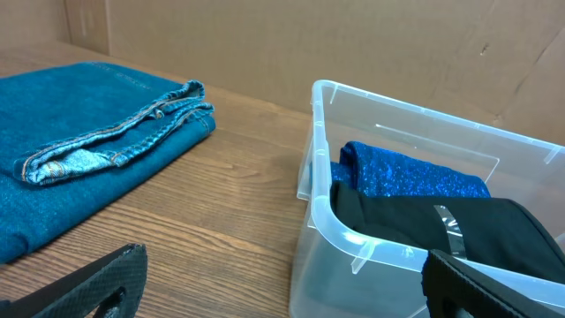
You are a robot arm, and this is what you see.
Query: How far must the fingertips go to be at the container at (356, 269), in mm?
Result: Around 87 mm to the container at (356, 269).
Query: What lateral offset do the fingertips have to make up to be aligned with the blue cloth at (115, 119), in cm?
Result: It comes to 20.6 cm to the left.
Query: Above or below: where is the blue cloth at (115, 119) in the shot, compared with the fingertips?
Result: In the shot, the blue cloth at (115, 119) is above the fingertips.
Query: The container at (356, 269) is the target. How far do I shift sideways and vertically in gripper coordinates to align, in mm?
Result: To center the container at (356, 269) on the tool axis, the gripper moves 43 mm to the right and 57 mm down.
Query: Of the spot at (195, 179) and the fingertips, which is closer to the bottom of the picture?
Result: The fingertips are nearer the bottom of the picture than the spot at (195, 179).
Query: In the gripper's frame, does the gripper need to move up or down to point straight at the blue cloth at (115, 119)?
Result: For pointing at the blue cloth at (115, 119), the required vertical shift in the gripper frame is down.
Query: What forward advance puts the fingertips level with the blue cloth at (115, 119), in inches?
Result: I'd say 10.3 in.
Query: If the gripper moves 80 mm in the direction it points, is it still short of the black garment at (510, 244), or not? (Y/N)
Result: Y
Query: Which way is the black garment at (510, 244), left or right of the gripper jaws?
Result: Right, no doubt.
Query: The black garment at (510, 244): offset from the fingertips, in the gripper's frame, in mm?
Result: You'd move 208 mm to the right, 111 mm down and 129 mm forward.
